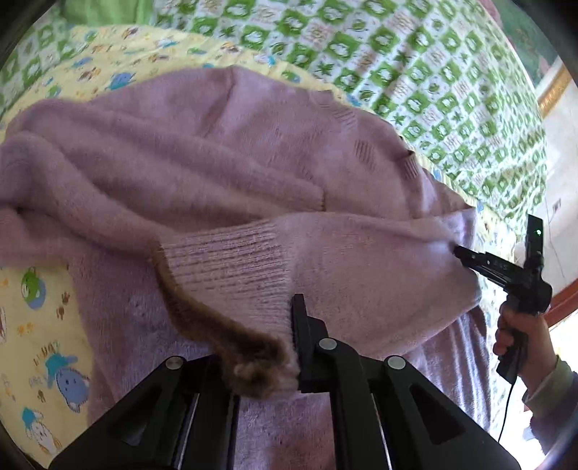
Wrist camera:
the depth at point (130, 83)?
Its depth is about 14.3 centimetres.
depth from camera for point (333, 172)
I'd estimate 19.8 centimetres.
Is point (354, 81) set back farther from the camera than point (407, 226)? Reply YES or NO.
YES
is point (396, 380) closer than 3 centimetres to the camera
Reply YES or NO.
NO
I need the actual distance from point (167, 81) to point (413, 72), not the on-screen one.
Around 35.7 centimetres, point to point.
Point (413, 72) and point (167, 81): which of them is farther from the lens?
The more distant is point (413, 72).
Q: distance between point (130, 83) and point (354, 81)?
Looks like 32.3 centimetres.
